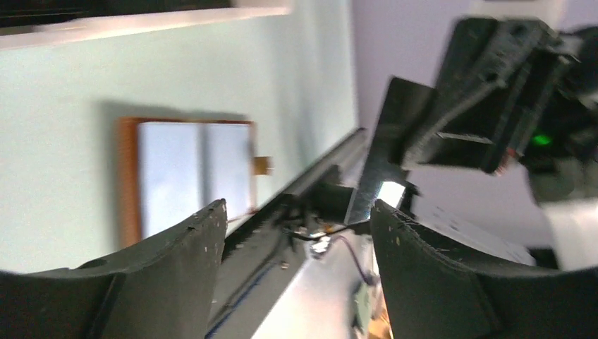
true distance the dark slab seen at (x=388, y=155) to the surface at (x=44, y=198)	201 millimeters
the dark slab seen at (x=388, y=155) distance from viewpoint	181 millimeters
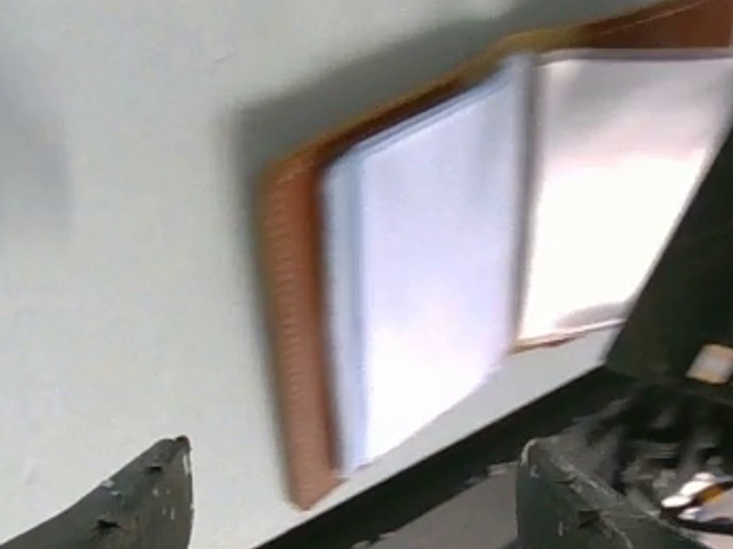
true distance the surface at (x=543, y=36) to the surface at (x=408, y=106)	52 millimeters
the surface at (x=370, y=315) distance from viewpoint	213 millimeters
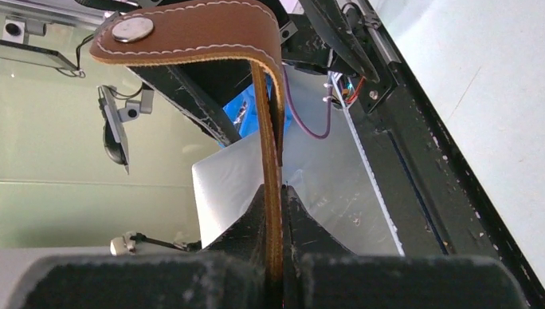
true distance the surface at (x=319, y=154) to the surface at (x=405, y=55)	258 millimeters
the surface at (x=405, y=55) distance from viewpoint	481 millimeters
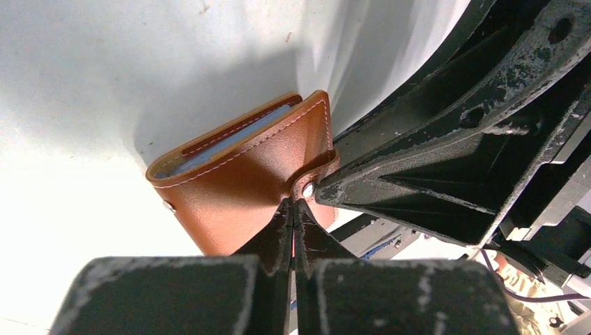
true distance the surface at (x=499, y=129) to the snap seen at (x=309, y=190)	82 millimeters
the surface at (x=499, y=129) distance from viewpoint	104 millimeters
